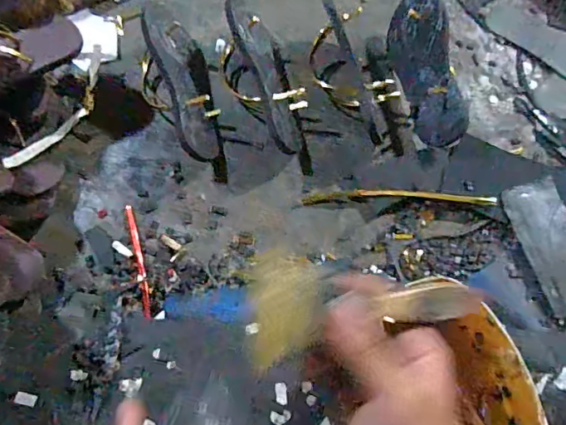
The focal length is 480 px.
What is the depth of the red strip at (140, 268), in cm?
62.5
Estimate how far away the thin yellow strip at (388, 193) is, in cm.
65.9
